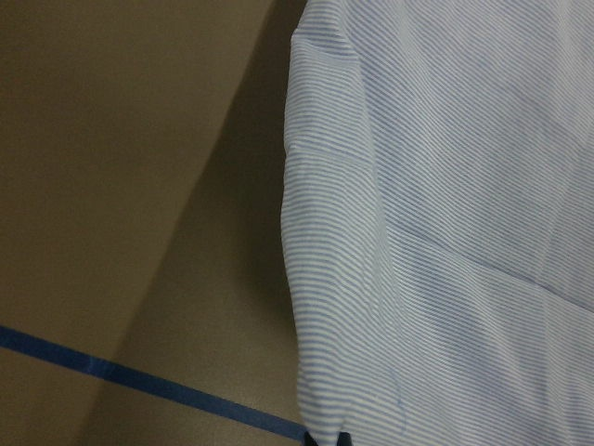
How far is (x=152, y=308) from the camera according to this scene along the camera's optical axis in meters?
0.225

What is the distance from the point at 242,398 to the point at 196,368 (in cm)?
3.2

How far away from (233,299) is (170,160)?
0.271 feet

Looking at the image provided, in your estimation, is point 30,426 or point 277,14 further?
point 277,14

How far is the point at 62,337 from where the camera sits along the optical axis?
0.213 m

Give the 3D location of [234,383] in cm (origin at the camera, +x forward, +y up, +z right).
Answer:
(23.9, -8.7, -3.5)

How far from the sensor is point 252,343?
24.2 centimetres

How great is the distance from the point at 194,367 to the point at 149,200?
0.303ft

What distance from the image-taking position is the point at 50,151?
0.209 meters

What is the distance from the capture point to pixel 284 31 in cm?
24.1

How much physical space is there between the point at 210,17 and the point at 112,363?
0.618 ft

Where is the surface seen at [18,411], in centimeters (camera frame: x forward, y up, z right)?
(20.7, -8.9, -13.5)

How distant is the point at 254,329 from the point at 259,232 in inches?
2.13

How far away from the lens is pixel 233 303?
0.237m

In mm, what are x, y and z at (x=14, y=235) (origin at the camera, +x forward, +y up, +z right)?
(206, -5, -135)

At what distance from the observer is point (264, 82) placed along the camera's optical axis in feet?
0.795

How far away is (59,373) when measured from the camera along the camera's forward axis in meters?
0.211

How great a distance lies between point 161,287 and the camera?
8.89 inches

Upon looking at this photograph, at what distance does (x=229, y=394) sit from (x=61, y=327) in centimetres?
9.4
